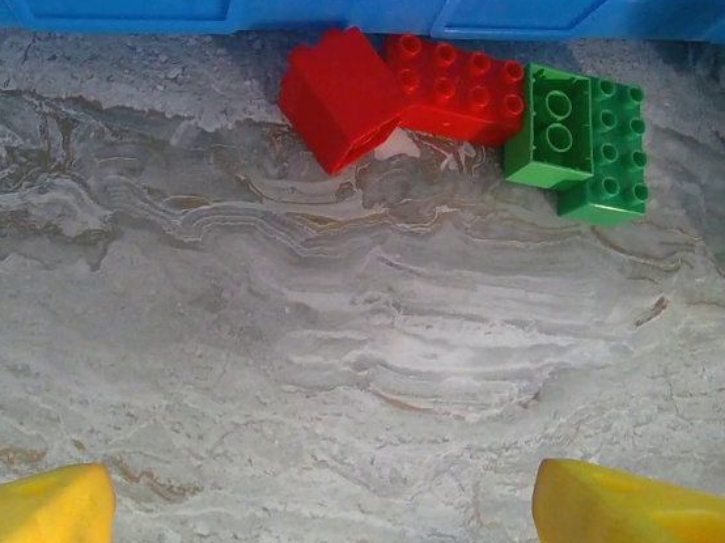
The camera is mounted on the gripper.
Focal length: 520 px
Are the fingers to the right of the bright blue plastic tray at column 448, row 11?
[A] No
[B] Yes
[A] No
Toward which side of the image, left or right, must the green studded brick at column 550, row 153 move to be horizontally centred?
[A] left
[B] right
[A] left
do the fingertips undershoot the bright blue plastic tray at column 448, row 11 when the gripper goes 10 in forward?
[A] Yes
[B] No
[B] No
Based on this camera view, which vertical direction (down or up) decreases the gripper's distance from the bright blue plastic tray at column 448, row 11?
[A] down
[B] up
[B] up
